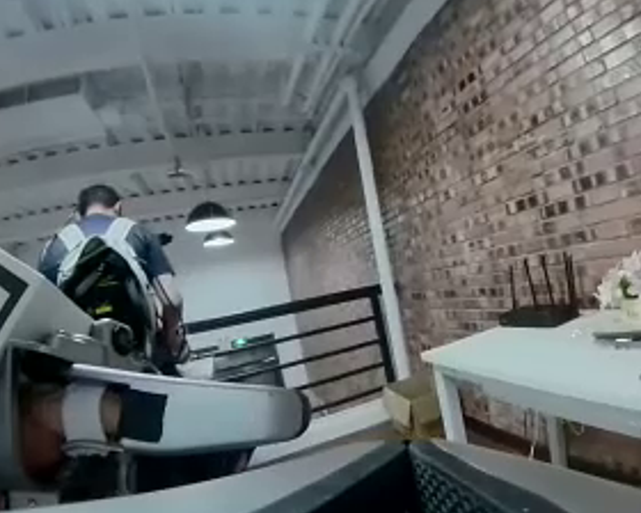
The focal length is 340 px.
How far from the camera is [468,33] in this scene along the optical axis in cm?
137.5

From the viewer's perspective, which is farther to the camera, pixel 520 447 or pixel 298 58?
pixel 298 58

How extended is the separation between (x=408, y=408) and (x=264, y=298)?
151.31 inches

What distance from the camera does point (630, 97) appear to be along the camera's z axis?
0.720m

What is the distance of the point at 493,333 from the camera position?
3.475ft

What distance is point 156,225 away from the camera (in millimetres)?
5268

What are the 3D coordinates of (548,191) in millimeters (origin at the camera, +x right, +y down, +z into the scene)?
(846, -260, 1103)

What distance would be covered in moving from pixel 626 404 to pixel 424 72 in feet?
6.224

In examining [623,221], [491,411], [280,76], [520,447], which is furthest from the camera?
[280,76]

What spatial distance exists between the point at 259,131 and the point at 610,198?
12.517 feet

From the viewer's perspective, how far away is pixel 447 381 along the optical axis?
3.253 feet

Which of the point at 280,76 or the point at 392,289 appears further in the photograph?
the point at 280,76

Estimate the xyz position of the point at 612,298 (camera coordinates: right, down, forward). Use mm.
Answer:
(754, 110, 689)

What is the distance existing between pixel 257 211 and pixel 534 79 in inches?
193.18

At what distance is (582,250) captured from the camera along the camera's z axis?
0.984 m

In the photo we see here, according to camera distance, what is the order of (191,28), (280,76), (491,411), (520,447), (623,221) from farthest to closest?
(280,76), (191,28), (491,411), (520,447), (623,221)

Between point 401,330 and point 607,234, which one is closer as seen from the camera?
point 607,234

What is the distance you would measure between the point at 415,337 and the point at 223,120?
9.797ft

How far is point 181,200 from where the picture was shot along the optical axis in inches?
211.20

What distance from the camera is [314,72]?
2.541 m

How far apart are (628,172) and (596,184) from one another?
12.4 centimetres

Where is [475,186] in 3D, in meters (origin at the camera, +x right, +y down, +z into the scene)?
(0.728, -0.346, 1.521)

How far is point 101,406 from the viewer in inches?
4.91
